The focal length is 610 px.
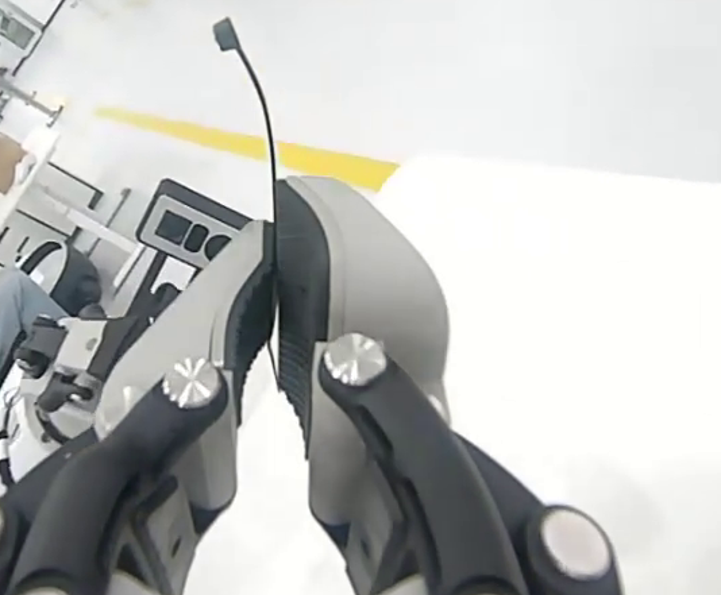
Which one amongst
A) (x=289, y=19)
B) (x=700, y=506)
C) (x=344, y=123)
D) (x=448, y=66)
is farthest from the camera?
(x=289, y=19)

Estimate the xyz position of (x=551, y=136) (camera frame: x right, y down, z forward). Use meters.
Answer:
(0.449, -0.399, 1.491)

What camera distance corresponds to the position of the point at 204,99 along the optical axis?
3.109 meters

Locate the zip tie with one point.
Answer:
(266,123)

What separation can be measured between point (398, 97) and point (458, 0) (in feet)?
1.261

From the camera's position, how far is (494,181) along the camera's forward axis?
1.840 feet

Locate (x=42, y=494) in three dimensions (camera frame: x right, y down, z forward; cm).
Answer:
(-4.2, 2.5, 7.6)

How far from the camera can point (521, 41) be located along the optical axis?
1679mm

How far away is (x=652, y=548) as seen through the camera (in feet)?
1.211

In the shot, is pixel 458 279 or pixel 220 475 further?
pixel 458 279

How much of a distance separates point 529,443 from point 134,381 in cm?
38.1

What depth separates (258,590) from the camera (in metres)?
0.524

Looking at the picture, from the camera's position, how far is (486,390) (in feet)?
1.548

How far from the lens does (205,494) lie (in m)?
0.091

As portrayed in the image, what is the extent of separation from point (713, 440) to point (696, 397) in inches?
0.97

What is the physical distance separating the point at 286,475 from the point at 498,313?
0.236 m

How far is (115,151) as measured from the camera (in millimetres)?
3714

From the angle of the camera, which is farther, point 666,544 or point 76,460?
point 666,544
